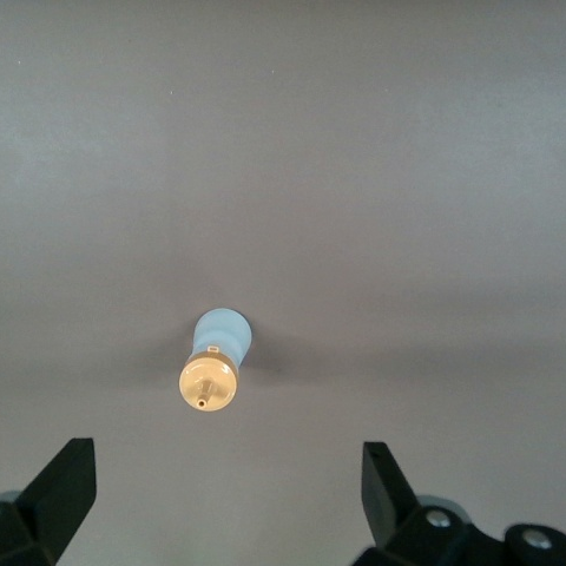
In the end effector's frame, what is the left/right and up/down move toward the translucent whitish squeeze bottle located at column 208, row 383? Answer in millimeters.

left: 36 millimeters, then down: 58 millimeters

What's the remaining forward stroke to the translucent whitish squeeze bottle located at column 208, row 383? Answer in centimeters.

24.2 centimeters

